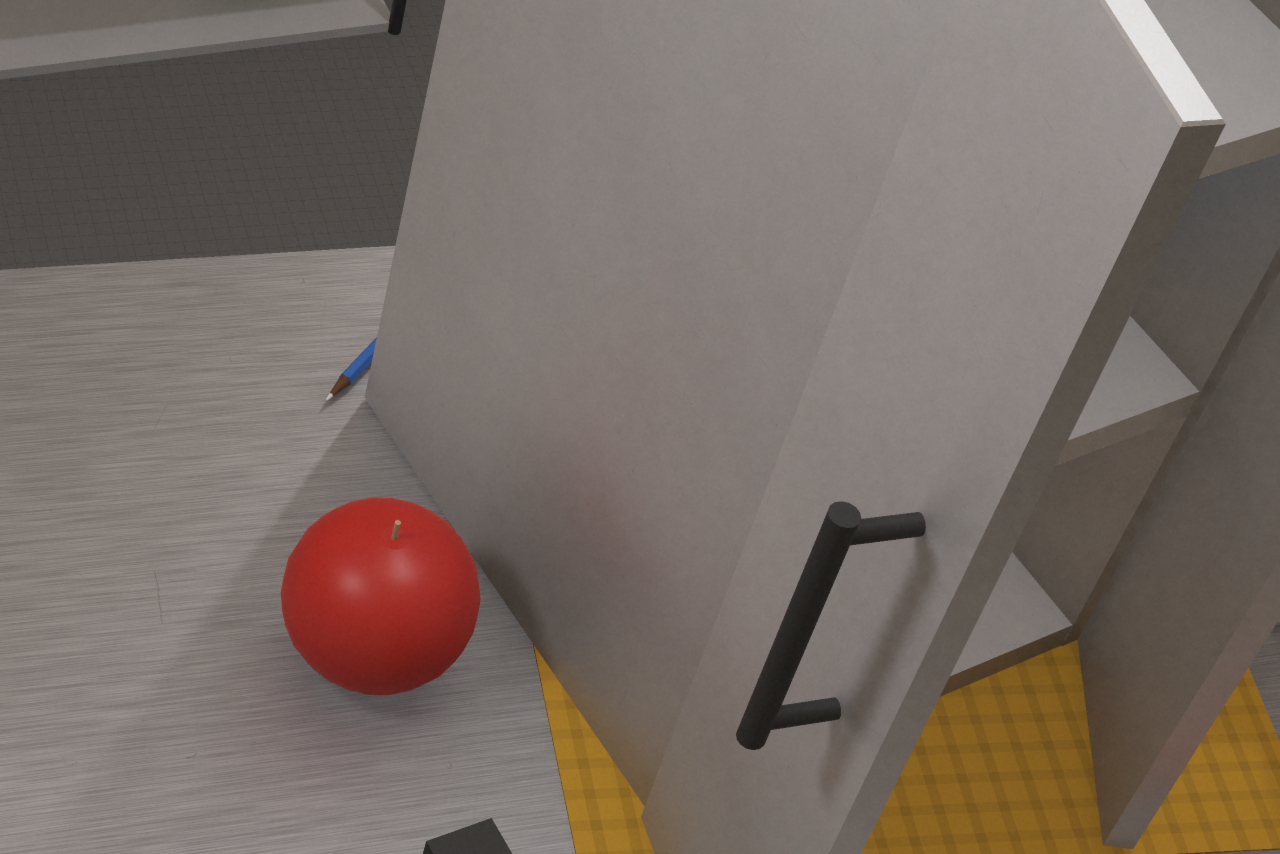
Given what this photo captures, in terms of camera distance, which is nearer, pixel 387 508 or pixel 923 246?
pixel 923 246

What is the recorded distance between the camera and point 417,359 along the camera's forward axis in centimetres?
117.9

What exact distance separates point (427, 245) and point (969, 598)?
38.9 centimetres

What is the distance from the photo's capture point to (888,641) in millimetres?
873

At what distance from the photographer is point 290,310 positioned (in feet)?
4.160

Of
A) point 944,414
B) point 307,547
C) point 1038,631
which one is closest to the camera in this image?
point 944,414

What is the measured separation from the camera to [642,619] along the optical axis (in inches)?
42.19

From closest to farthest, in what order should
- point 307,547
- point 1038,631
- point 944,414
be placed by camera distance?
point 944,414
point 307,547
point 1038,631

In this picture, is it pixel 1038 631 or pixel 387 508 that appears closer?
pixel 387 508

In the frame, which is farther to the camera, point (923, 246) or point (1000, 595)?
point (1000, 595)

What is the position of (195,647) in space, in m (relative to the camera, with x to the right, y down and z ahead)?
(-0.190, 0.094, 1.122)

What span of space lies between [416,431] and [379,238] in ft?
4.299

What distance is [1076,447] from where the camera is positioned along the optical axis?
1074 mm

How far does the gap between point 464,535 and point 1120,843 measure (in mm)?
322

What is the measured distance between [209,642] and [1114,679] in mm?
400

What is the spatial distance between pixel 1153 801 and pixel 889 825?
11.4 cm

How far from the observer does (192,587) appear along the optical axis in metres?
1.144

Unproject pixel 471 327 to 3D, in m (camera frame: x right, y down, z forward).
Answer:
(-0.072, -0.043, 1.127)

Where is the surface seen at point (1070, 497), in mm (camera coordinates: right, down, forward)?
(196, 32, 1192)

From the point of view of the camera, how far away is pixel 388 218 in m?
2.512

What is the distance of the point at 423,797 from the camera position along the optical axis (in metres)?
1.096

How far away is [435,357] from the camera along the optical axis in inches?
45.81

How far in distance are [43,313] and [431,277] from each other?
0.685ft
